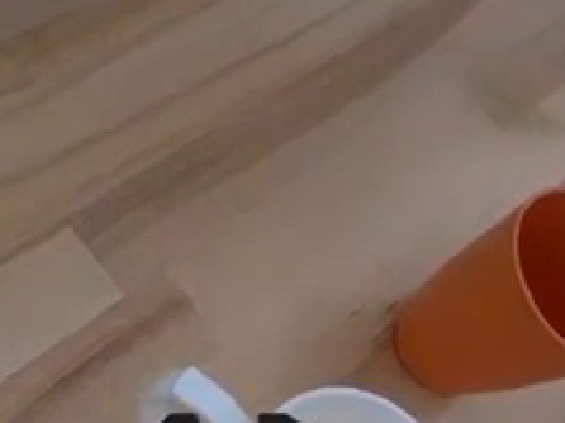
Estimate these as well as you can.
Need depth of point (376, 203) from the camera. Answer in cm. Roughly 45.0 cm.
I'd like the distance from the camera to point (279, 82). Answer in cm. Looks like 45.8 cm.
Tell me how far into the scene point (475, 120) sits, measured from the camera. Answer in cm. I'd estimate 51.6 cm.
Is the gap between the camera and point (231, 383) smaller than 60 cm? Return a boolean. true
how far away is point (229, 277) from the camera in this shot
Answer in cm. Somewhere near 38.8 cm.
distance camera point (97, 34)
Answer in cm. Around 41.7 cm.
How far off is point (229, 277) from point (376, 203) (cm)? ~10.2 cm
